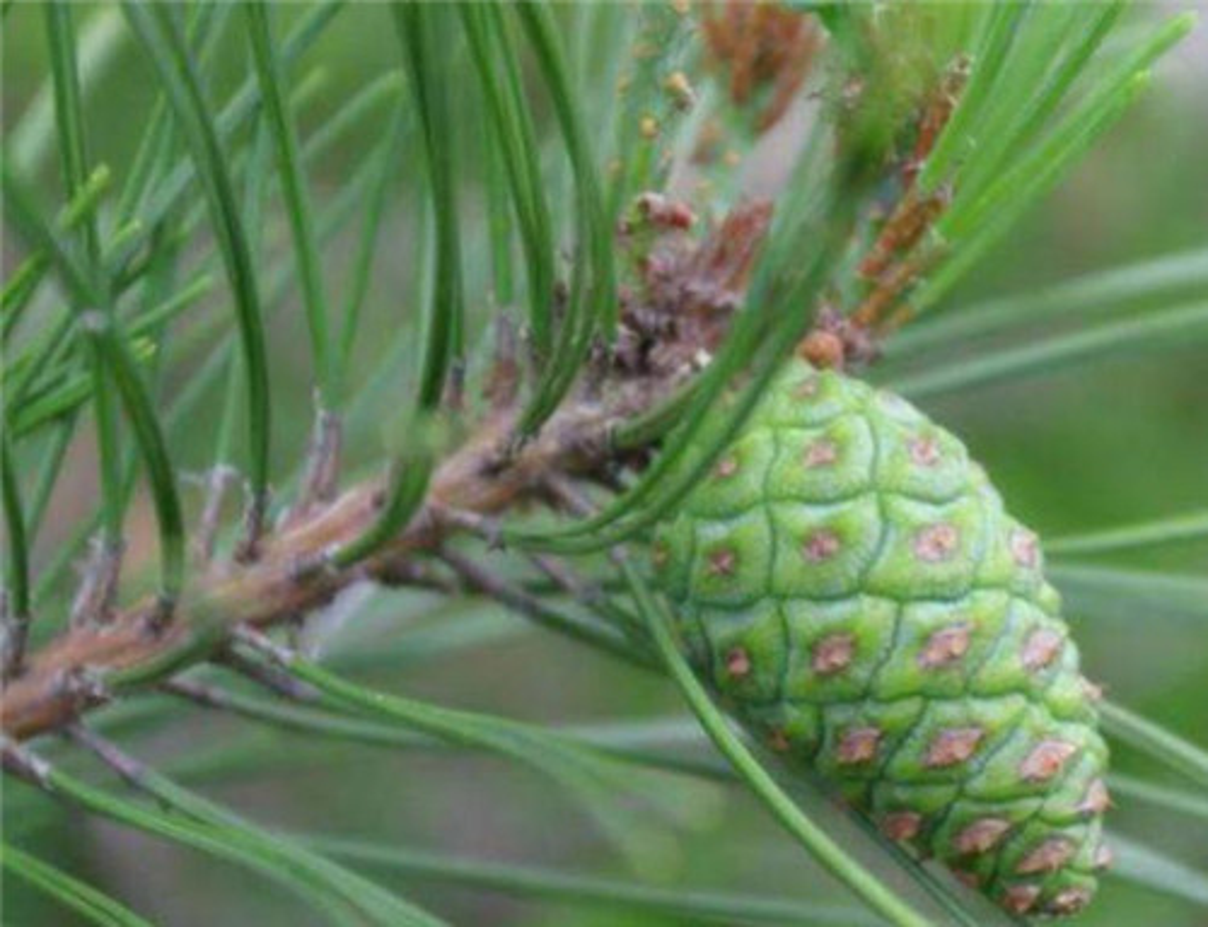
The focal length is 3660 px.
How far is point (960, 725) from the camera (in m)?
0.262
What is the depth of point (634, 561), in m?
0.283
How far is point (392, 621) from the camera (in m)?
0.368
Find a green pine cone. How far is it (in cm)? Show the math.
Position in the image: (895, 636)
Edge pixels: (745, 428), (1083, 901)
Apparent size = √((1083 - 745)² + (901 - 428)²) = 581 px
True size ≈ 4.2 cm
Depth = focal length × true size / apparent size = 3660 × 4.2 / 581 = 26.5 cm
